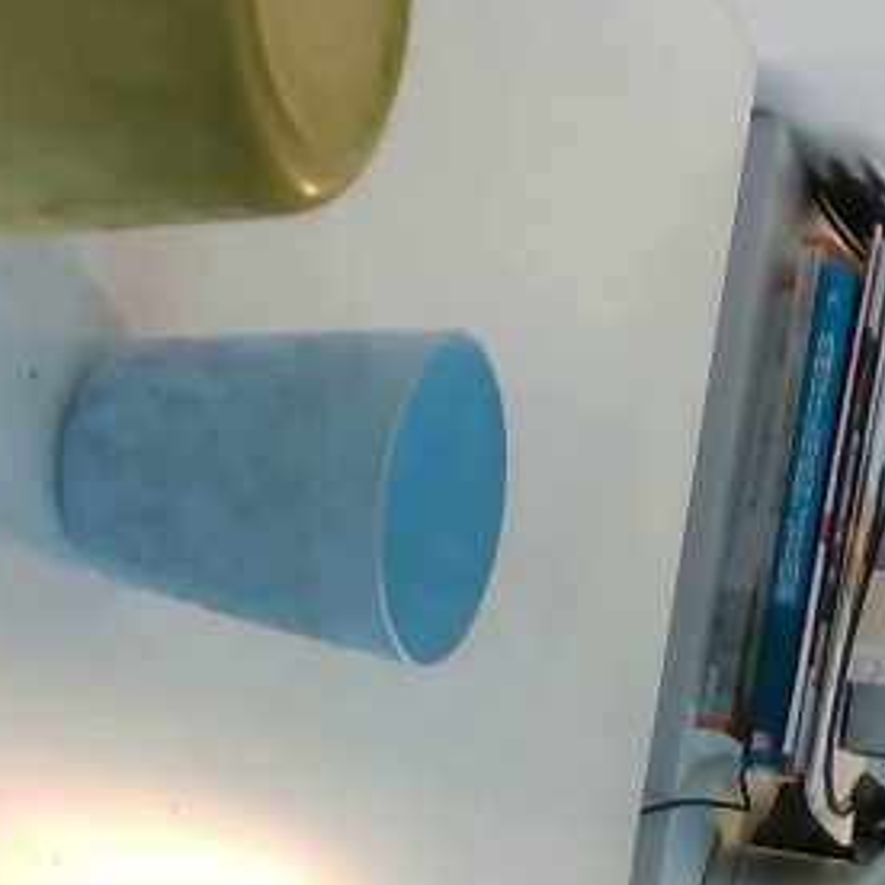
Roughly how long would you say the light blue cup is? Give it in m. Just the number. 0.107
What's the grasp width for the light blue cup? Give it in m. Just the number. 0.065
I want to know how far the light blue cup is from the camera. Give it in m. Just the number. 0.421
